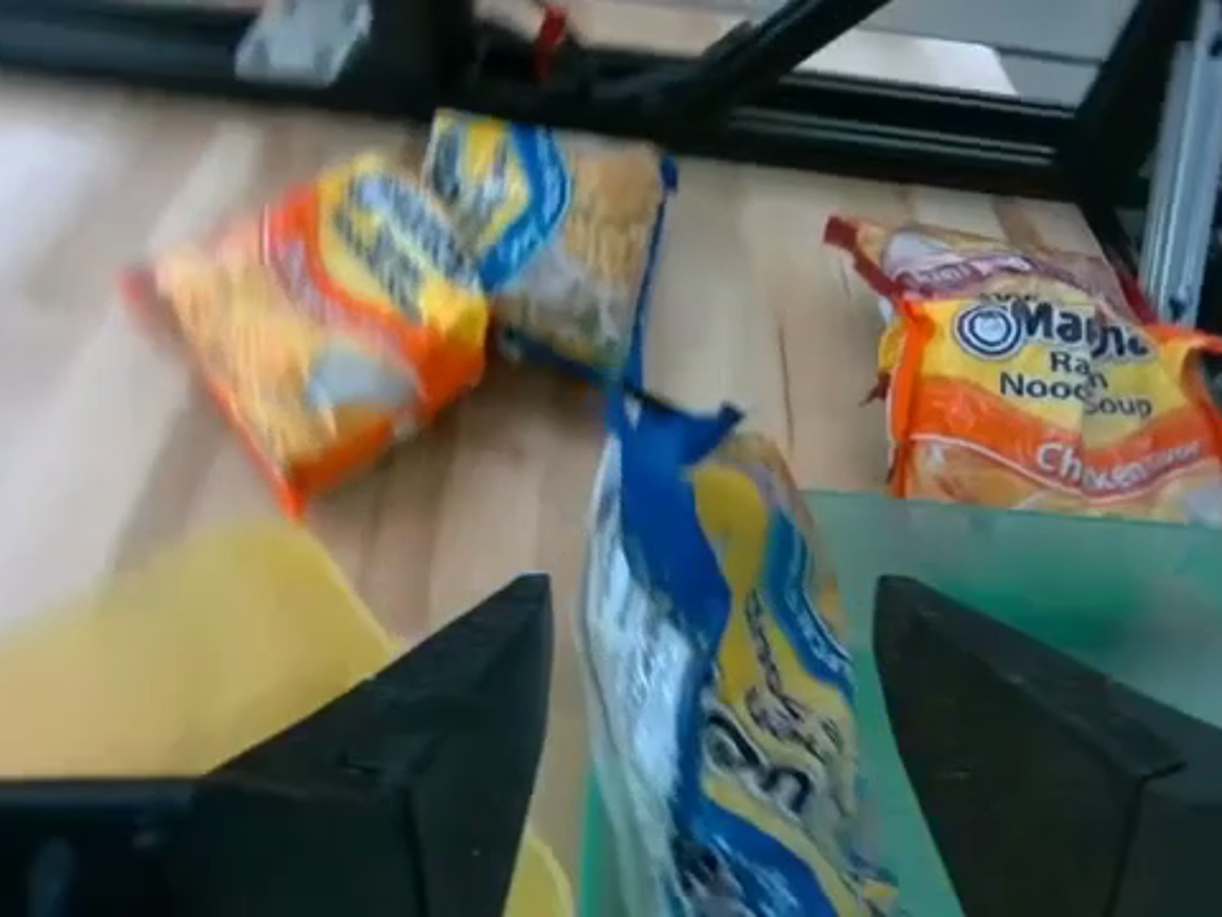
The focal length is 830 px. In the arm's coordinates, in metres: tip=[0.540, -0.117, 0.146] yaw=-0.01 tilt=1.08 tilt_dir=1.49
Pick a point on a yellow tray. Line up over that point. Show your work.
Yellow tray: pixel (171, 666)
Going straight down, the gripper lands at: (696, 664)
Offset right in the image ≈ -0.129 m
Offset up in the image ≈ 0.056 m
Image right, in the arm's axes = (cos(yaw), sin(yaw)) = (cos(-0.01), sin(-0.01)) = (1.000, -0.010)
Image up, in the arm's axes = (-sin(yaw), cos(yaw)) = (0.010, 1.000)
Move = offset right · image right + offset up · image up = -0.129 · (1.000, -0.010) + 0.056 · (0.010, 1.000) = (-0.128, 0.057) m
Goal = tip + move = (0.540, -0.117) + (-0.128, 0.057) = (0.412, -0.060) m
Length of the move = √((-0.128)² + 0.057²) = 0.140 m
Lined up before moving (within 0.02 m)? 0.140 ≥ 0.02, so no
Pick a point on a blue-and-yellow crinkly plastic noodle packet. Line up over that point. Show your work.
Blue-and-yellow crinkly plastic noodle packet: pixel (558, 194)
Going straight down, the gripper lands at: (696, 664)
Offset right in the image ≈ -0.032 m
Offset up in the image ≈ 0.244 m
Image right, in the arm's axes = (cos(yaw), sin(yaw)) = (cos(-0.01), sin(-0.01)) = (1.000, -0.010)
Image up, in the arm's axes = (-sin(yaw), cos(yaw)) = (0.010, 1.000)
Move = offset right · image right + offset up · image up = -0.032 · (1.000, -0.010) + 0.244 · (0.010, 1.000) = (-0.030, 0.244) m
Goal = tip + move = (0.540, -0.117) + (-0.030, 0.244) = (0.510, 0.127) m
Length of the move = √((-0.030)² + 0.244²) = 0.246 m
Lined up before moving (within 0.02 m)? 0.246 ≥ 0.02, so no
